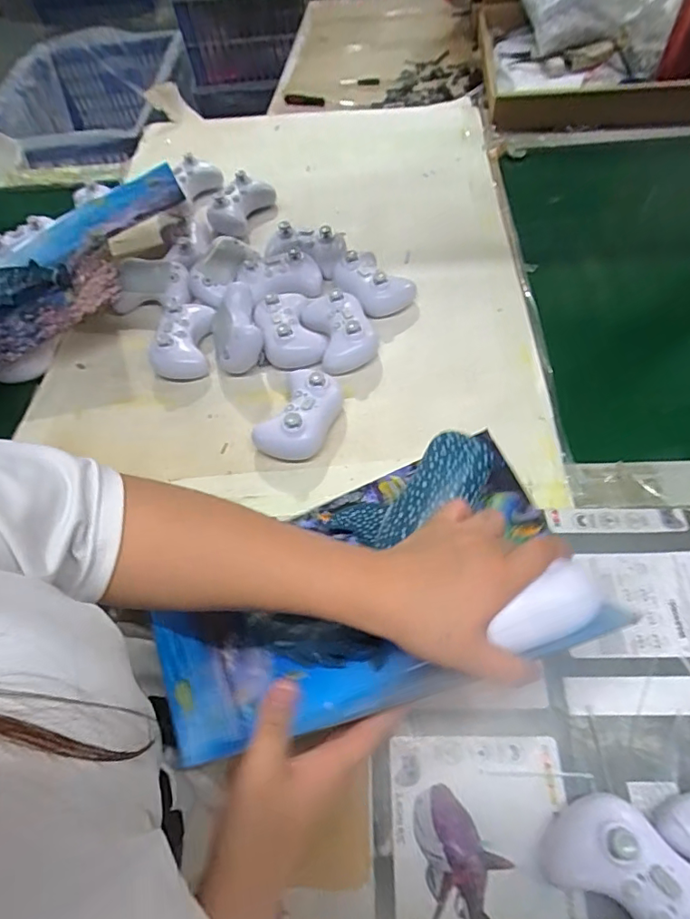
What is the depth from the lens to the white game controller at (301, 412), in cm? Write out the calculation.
Edges: (328, 374), (273, 459)
True size across the view ≈ 10.8 cm
Size in pixels = √((328 - 273)² + (459 - 374)²) = 101 px
Focal length ≈ 510 px
Depth = focal length × true size / size in pixels = 510 × 10.8 / 101 = 54.5 cm
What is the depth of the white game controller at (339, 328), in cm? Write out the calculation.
Edges: (322, 295), (357, 370)
True size across the view ≈ 9.9 cm
Size in pixels = √((357 - 322)² + (370 - 295)²) = 83 px
Depth = focal length × true size / size in pixels = 510 × 9.9 / 83 = 60.8 cm
